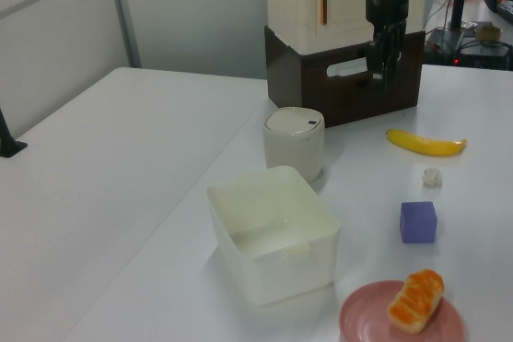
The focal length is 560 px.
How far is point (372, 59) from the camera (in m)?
1.007
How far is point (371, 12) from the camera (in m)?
0.988
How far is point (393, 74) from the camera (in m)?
1.100
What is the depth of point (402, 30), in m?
1.069
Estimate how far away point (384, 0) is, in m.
0.962
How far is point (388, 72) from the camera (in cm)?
110.5
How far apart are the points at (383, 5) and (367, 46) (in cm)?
7.1
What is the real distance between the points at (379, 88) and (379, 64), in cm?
6.6
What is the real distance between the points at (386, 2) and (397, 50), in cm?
12.6
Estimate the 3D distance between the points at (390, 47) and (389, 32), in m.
0.026
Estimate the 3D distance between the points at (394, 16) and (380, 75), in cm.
10.9
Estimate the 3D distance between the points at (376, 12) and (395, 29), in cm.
6.7
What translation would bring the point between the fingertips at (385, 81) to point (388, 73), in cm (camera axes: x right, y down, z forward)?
0.9, -2.0, 1.7
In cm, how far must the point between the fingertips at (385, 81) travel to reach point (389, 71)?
2.8
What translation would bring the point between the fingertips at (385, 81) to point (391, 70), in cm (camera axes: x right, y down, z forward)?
1.5, -2.4, 0.9
